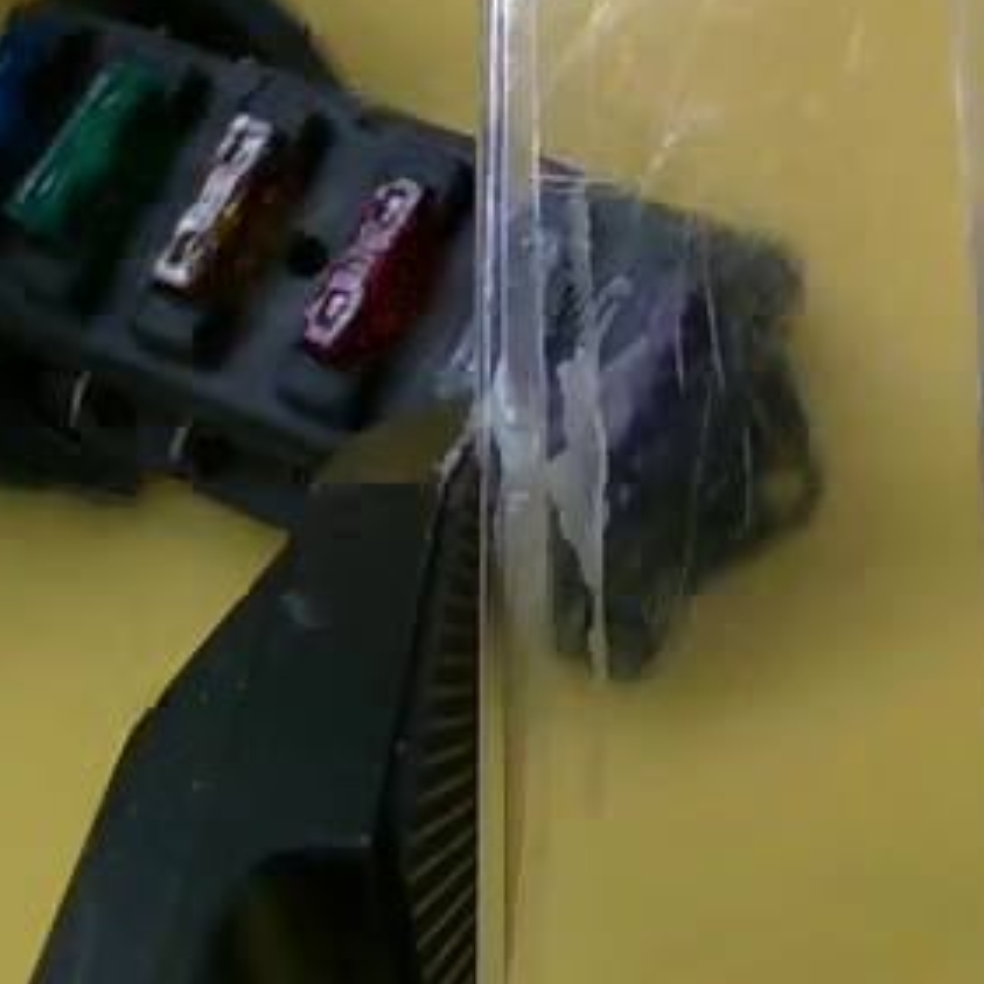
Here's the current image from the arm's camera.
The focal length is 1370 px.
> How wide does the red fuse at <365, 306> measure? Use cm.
1.0 cm
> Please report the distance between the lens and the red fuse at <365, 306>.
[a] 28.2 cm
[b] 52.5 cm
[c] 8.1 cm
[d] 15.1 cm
[d]
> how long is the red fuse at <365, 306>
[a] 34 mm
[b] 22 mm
[b]
